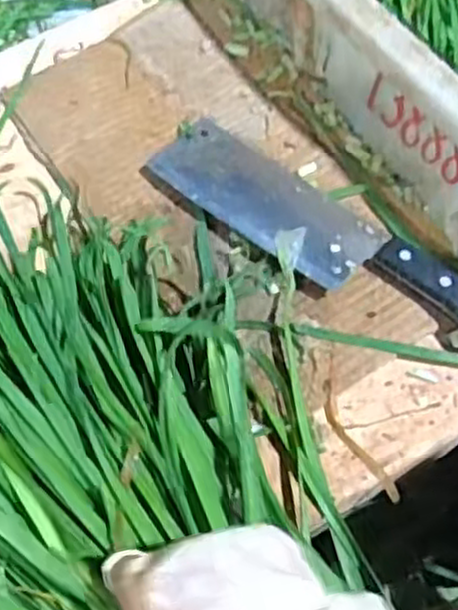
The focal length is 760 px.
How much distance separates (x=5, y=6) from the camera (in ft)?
3.247

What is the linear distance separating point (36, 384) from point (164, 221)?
0.166 m

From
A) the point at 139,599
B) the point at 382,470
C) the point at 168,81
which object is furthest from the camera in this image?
the point at 168,81

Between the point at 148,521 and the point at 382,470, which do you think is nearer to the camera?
the point at 148,521

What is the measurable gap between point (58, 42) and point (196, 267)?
9.37 inches

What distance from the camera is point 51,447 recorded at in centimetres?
42.9

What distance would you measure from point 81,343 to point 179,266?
10.9cm

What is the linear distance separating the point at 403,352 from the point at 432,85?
0.551 ft

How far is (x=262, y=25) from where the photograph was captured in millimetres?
664

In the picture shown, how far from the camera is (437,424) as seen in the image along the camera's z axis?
0.510m

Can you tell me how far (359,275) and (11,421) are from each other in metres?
0.256

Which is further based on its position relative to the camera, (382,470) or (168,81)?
(168,81)

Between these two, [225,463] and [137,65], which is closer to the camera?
[225,463]

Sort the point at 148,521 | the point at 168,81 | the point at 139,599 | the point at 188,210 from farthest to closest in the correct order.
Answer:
the point at 168,81 → the point at 188,210 → the point at 148,521 → the point at 139,599

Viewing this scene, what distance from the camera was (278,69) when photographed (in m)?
0.647

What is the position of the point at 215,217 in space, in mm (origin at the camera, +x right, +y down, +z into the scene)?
(-11, -60, 558)

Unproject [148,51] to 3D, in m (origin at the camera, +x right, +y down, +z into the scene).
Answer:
(-0.067, -0.199, 0.642)

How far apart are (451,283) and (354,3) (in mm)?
195

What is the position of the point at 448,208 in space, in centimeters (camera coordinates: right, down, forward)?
(15.3, -6.5, 57.6)

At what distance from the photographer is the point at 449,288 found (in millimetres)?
530

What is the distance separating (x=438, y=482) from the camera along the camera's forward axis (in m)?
0.705

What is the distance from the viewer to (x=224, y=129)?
1.975 ft

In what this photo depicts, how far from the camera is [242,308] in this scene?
538 mm
